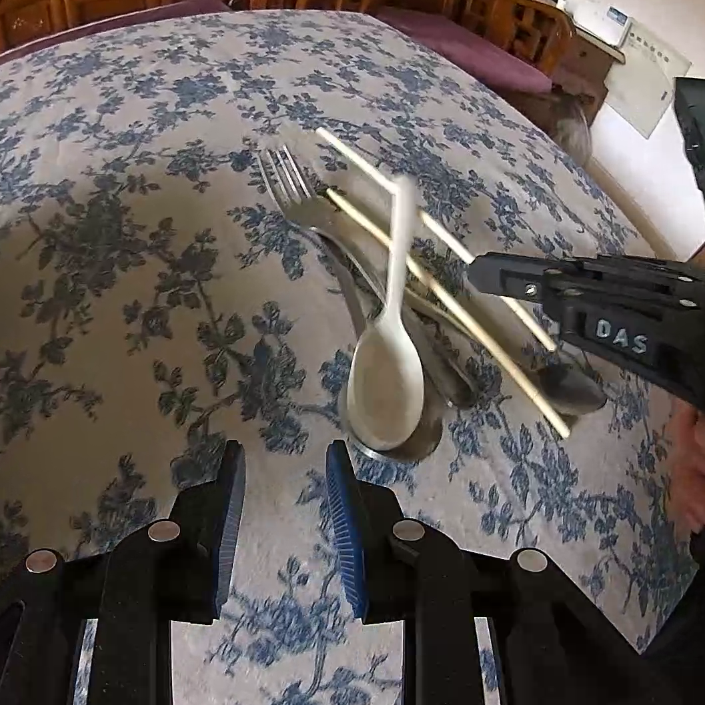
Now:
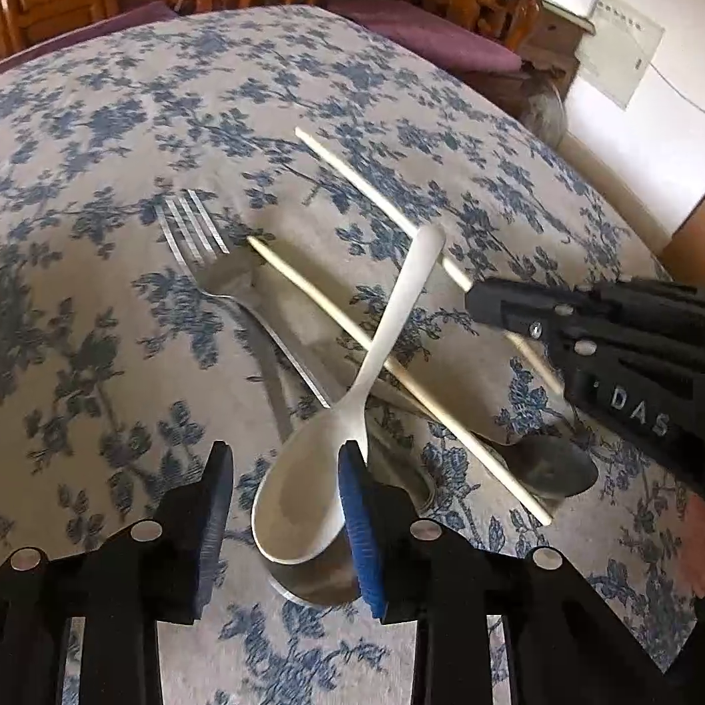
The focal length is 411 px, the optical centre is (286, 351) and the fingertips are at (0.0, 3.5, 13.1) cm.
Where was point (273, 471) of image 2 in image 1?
[350, 364]
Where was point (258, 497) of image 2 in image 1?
[339, 379]
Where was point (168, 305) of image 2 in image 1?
[260, 231]
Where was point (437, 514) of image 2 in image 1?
[478, 413]
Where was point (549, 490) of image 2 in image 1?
[568, 407]
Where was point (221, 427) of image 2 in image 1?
[307, 324]
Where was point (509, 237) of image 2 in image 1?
[533, 220]
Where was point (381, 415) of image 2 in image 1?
[434, 331]
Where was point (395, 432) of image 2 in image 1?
[445, 344]
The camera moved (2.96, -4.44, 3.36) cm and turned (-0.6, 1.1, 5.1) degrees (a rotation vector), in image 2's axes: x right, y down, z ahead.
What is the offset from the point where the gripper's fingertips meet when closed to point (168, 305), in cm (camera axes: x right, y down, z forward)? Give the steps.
Match in image 1: (260, 231)
Lens distortion: small
Without the rotation = (260, 231) rotated by (0.6, -1.1, -5.1) degrees = (241, 229)
Shift in y = 229 - 305 = -76 px
Pixels from centre = 229 - 351 = -122 px
Depth = (focal length * move down - pixels from centre * move ahead) / shift = (411 * (-4.44) - (-122) * 3.36) / (-76) = (-1824.84 - (-409.92)) / (-76) = -1414.92 / (-76) = 18.6 cm
Right of the camera: about -5.5 cm
Down from the camera: about -2.2 cm
From the fingertips = (right, down, depth) - fingertips = (-5.5, -2.2, 18.6) - (0.0, 3.5, 13.1) = (-5.5, -5.7, 5.5) cm
If I closed now, would that point be between the fingertips? no
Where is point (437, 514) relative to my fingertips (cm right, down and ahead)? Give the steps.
Match in image 1: (478, 413)
Lens distortion: too large to triangulate
Depth: about 14.3 cm
Right of the camera: about 5.9 cm
Down from the camera: about 6.3 cm
From the fingertips = (right, down, depth) - fingertips = (5.9, 6.3, 14.3) - (0.0, 3.5, 13.1) = (5.9, 2.8, 1.2) cm
If I closed now, would that point be between the fingertips? no
